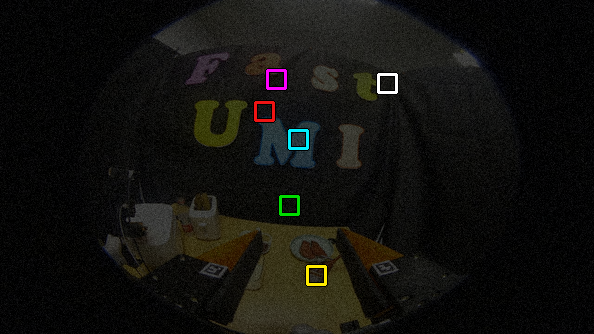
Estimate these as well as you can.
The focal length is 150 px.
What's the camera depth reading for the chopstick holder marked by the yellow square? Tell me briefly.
Maybe 0.370m.
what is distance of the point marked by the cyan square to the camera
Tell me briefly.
About 0.818m.
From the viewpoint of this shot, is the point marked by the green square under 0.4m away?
No.
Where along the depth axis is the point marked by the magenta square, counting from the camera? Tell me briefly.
About 0.740m.
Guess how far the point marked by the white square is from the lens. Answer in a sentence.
I'd say 0.881m.
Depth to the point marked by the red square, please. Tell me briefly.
Somewhere near 0.756m.
